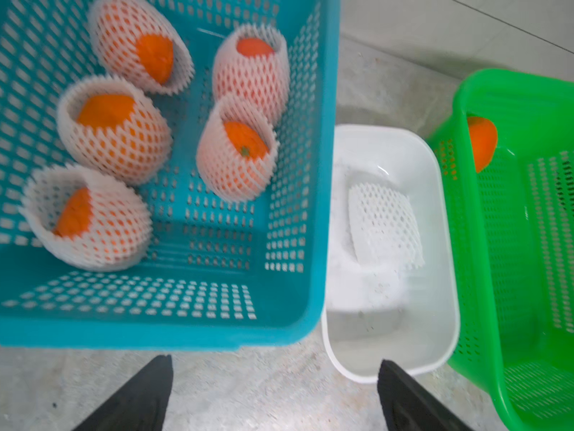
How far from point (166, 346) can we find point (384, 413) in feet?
0.418

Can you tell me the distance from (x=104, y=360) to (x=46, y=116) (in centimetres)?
21.2

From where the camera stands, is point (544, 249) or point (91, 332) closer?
point (91, 332)

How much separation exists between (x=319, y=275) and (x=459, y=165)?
0.209 meters

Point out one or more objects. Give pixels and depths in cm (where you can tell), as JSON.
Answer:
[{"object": "empty foam net", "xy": [384, 227]}, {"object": "blue basket", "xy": [297, 186], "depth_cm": 22.3}, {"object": "white tub", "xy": [353, 377], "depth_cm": 22.3}]

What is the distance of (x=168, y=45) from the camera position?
9.17 inches

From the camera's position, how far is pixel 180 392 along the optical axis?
0.750 feet

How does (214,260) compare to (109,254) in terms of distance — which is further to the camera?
(214,260)

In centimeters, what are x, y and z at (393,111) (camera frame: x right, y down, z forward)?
(15.4, -14.1, 36.5)

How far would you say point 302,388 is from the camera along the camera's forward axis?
0.263 metres

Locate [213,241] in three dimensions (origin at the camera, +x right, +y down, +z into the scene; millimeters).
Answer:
(-81, 27, 260)

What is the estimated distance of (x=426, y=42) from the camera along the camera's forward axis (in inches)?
15.24

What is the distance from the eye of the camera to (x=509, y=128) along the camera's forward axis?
383mm

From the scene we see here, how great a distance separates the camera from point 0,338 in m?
0.124

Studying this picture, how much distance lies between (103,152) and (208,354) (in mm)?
200

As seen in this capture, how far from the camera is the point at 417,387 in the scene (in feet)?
0.244

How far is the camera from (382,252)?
296 mm

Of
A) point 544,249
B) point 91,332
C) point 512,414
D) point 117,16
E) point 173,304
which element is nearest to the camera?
point 91,332
